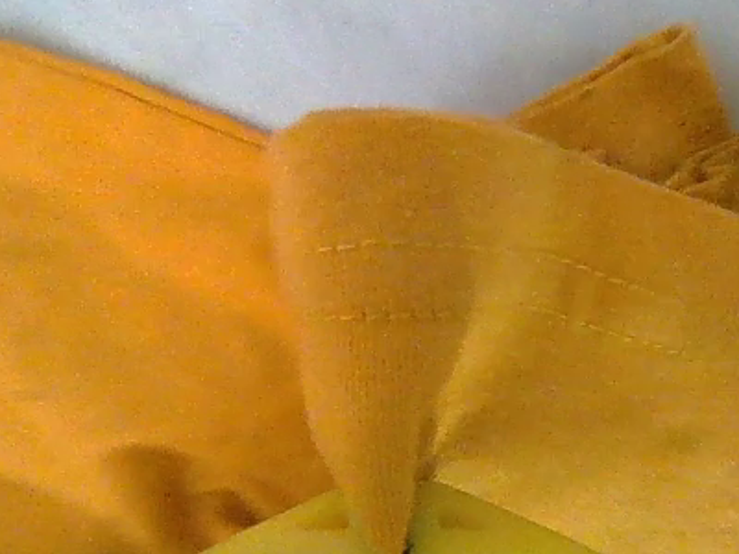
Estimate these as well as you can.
Find the distance between pixel x=167, y=492 and the camera. Use a full sentence.
Relative to the camera, pixel x=167, y=492 sits at a depth of 7.3 inches.

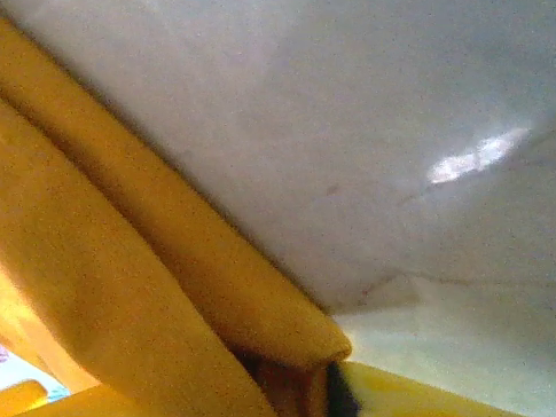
Find the distance between pixel x=407, y=325 and the camera. Use a full sentence.
Relative to the camera, pixel x=407, y=325 sits at a depth of 3.0 inches.

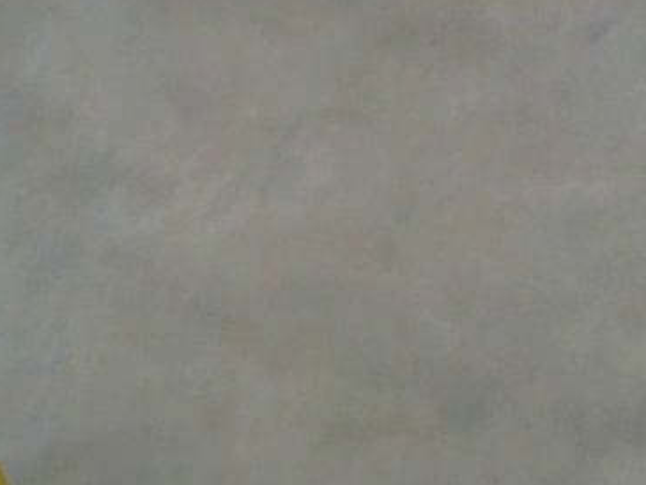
Find the distance between pixel x=296, y=280 and the camera. Use a full sentence.
Relative to the camera, pixel x=296, y=280 sits at a depth of 6.3 inches.

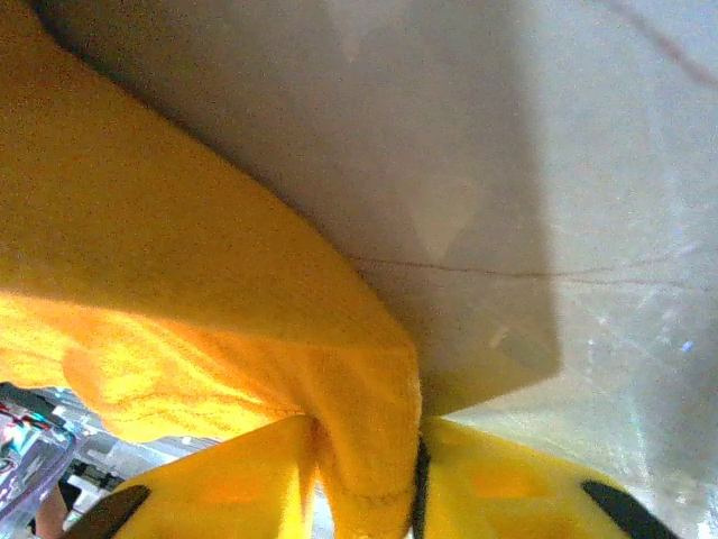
Find the distance between pixel x=498, y=76 and the camera. Use a full sentence.
Relative to the camera, pixel x=498, y=76 sits at a depth of 1.7 inches.

